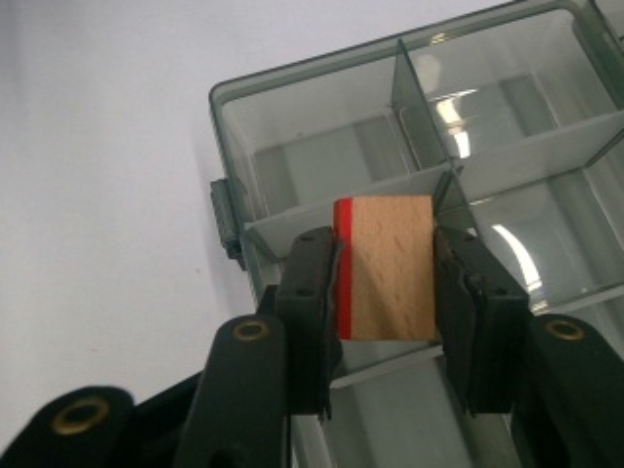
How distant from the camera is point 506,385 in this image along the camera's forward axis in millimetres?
71

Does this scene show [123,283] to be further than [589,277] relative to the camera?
Yes

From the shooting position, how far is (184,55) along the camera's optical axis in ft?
0.640

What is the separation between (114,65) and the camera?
198 millimetres

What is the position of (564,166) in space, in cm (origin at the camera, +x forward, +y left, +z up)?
(14.9, -9.4, 2.5)

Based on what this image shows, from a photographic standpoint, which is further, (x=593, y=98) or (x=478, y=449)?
(x=593, y=98)

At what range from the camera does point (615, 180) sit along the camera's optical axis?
15.1 cm

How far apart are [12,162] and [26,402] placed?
0.321ft

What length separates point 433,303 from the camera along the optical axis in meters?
0.087

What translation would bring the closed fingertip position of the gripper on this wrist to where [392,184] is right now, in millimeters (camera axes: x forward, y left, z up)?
(11, -5, 21)

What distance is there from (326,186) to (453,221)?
0.053 metres

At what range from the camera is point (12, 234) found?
0.179 meters

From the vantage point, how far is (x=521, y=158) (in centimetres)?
13.0

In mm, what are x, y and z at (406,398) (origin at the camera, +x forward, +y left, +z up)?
(141, -32, -56)

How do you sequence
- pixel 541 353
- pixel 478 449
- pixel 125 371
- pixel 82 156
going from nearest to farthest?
1. pixel 541 353
2. pixel 478 449
3. pixel 125 371
4. pixel 82 156

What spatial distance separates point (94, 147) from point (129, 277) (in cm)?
6.1

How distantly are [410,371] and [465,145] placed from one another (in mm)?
90

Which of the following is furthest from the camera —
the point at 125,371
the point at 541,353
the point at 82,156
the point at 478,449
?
the point at 82,156

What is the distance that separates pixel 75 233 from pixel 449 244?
0.152 metres

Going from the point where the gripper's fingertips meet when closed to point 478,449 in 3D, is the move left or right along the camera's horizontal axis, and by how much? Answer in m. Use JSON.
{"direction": "right", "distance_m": 0.036}

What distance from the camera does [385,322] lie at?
3.50 inches

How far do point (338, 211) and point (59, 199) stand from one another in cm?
14.1

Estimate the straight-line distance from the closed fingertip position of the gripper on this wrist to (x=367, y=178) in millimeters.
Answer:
62

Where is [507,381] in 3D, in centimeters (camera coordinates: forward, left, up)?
(7.1, -3.4, -2.6)

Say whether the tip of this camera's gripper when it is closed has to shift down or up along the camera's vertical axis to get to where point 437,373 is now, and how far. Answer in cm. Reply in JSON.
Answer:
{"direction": "down", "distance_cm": 4.1}

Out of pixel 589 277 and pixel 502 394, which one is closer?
pixel 502 394

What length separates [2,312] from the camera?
170 mm
